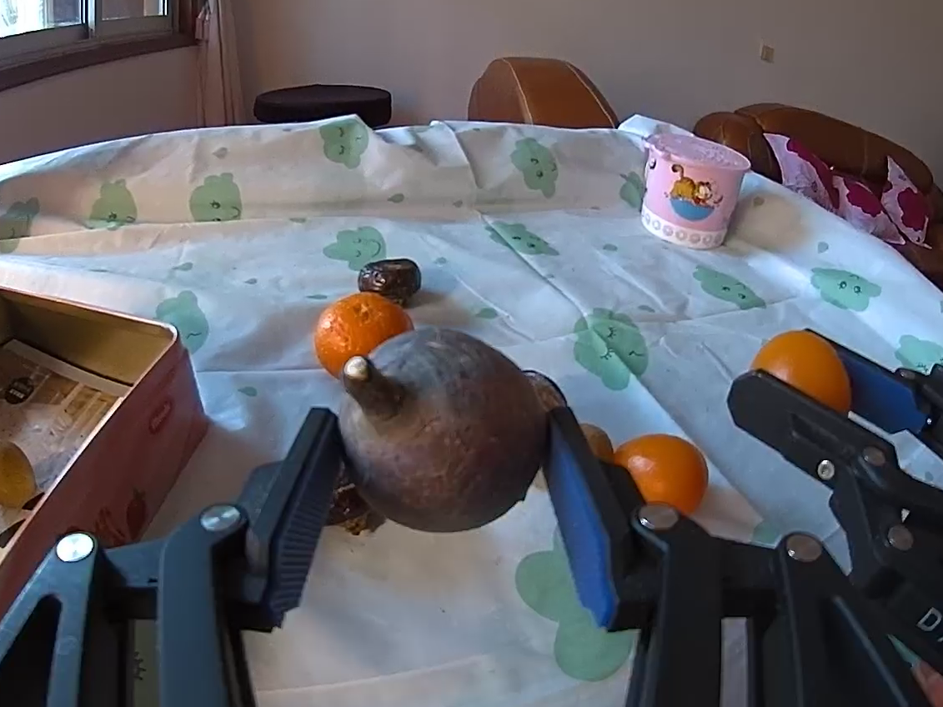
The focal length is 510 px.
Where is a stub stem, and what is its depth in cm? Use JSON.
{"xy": [447, 438], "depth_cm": 9.6}
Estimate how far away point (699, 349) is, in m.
0.27
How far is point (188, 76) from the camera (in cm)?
194.6
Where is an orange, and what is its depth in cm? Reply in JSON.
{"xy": [801, 371], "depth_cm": 11.8}
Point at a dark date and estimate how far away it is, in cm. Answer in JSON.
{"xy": [390, 281], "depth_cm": 28.5}
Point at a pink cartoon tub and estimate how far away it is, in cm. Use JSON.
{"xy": [693, 200], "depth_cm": 39.6}
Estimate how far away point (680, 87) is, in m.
2.32
